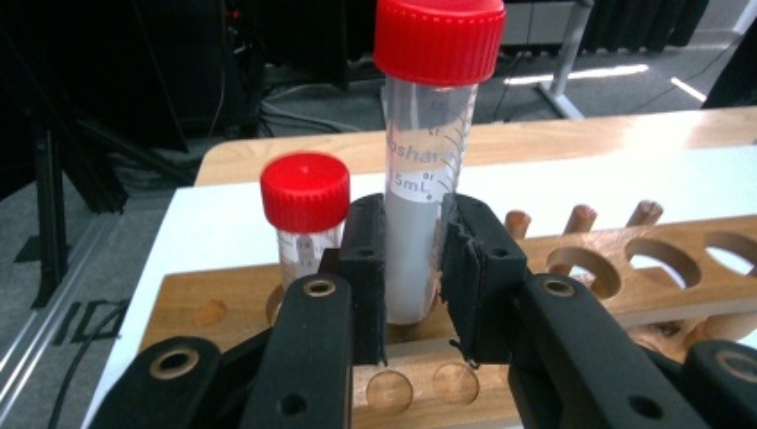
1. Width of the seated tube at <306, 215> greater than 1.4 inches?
No
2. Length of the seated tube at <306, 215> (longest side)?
1 inch
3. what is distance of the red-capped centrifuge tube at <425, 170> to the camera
3 inches
